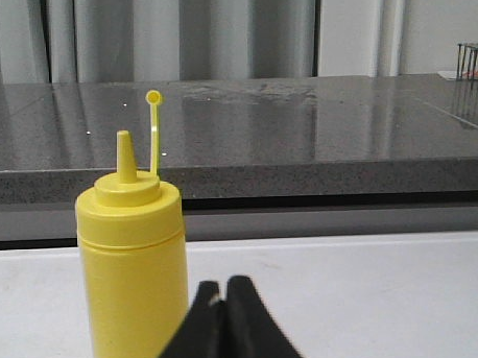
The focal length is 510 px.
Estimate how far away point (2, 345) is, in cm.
43.7
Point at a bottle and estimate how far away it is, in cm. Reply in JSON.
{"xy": [132, 294], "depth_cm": 29.0}
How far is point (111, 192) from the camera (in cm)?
28.5
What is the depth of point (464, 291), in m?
0.498
